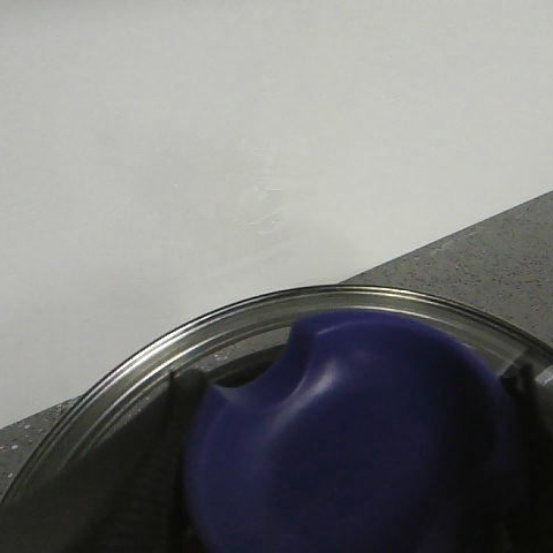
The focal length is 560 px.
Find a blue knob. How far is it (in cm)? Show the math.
Position in the image: (373, 442)
Opposite edges: (191, 431), (516, 431)
Apparent size = 516 - 191 = 325 px
Actual size: about 5.3 cm
Distance = focal length * actual size / apparent size = 560 * 5.3 / 325 = 9.1 cm
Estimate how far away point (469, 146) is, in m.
0.49
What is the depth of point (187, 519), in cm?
9.1
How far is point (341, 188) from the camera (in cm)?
43.2
